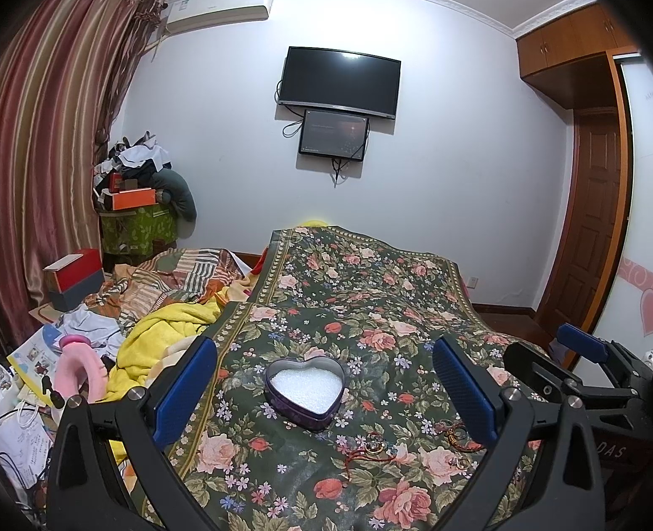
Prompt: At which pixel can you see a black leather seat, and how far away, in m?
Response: not found

Prompt: How distant is pixel column 516, row 120 from pixel column 398, row 244?
Response: 1.43 meters

Prompt: I need the actual distance from pixel column 506, row 143 to pixel column 318, row 456, not the on-screen one.
Response: 2.14 meters

Prompt: Quick check: how far is pixel column 259, row 54 from the purple heart-shaped tin seen at column 304, row 392?
Response: 1.92 meters

Prompt: Locate a yellow blanket and estimate the distance from the camera (m).
Response: column 165, row 335, 0.41 meters

